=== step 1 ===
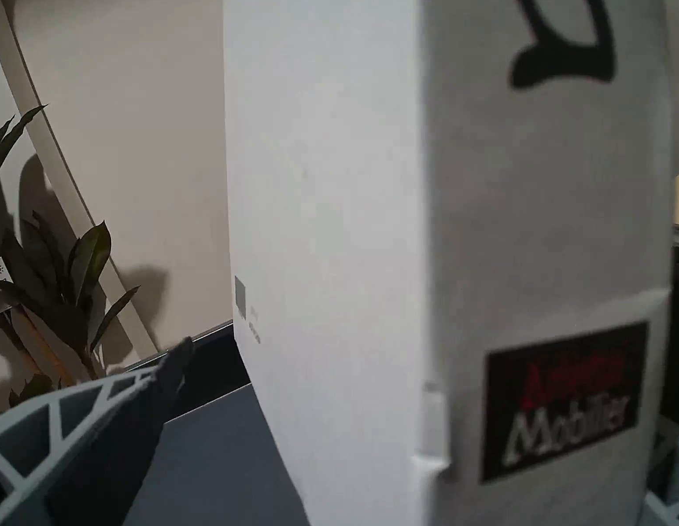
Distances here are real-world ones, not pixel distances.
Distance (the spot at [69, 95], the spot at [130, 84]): 0.19 metres
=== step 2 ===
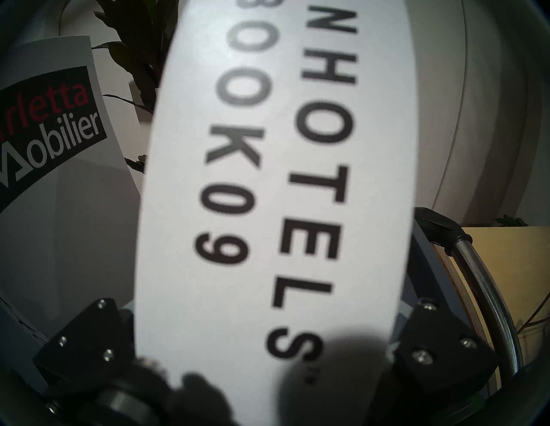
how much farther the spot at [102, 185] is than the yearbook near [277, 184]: 0.12 metres
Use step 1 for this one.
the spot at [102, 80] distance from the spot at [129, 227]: 0.47 metres
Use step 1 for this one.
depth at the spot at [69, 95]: 1.21 metres
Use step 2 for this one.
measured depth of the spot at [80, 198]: 0.15 metres
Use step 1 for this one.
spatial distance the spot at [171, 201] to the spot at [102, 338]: 0.47 metres
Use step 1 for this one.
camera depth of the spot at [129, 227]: 1.33 metres
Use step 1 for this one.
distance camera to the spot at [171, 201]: 1.35 metres
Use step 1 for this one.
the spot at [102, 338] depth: 1.18 metres
